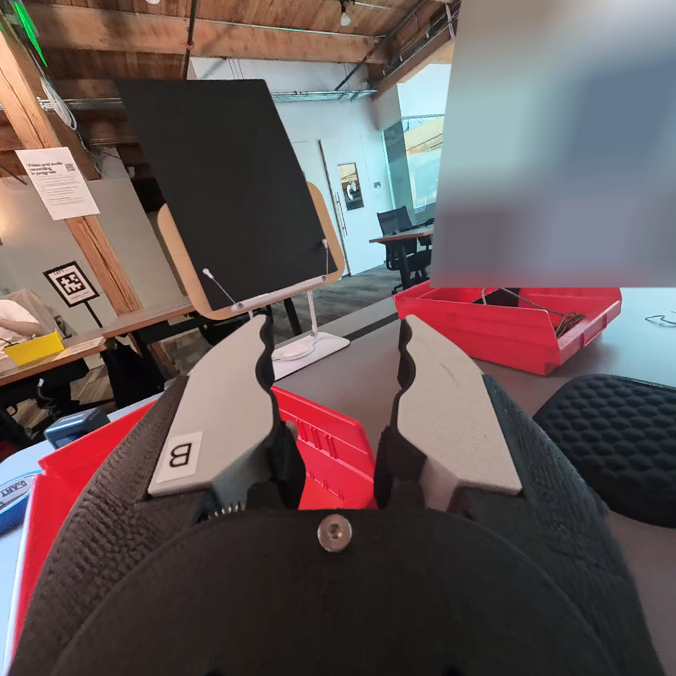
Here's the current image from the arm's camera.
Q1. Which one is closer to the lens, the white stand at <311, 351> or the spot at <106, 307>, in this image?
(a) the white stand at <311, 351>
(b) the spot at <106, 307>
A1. a

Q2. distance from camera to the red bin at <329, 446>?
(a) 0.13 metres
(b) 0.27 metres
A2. b

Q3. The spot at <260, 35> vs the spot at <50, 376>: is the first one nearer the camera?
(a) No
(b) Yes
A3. a

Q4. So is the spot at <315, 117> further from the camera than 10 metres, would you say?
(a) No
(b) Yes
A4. a

